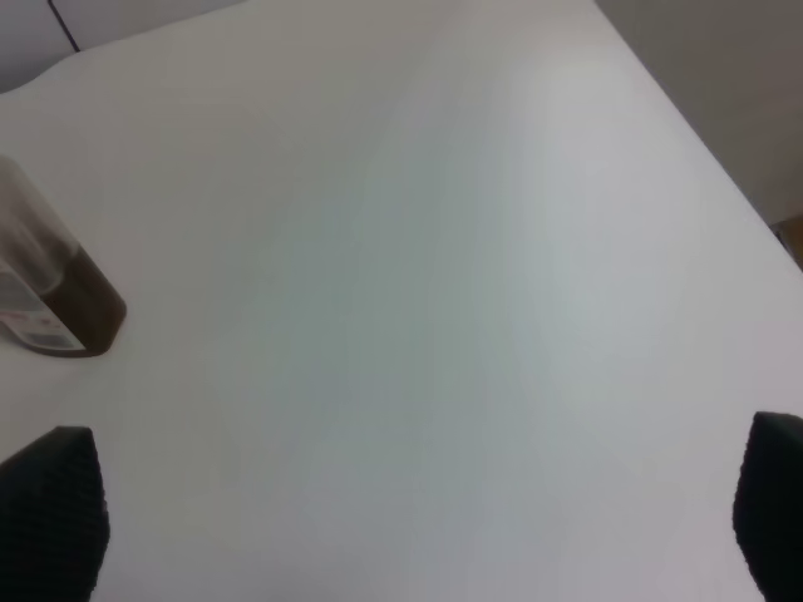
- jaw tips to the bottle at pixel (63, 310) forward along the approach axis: 24.9 cm
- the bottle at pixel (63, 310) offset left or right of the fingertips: left 16.9 cm
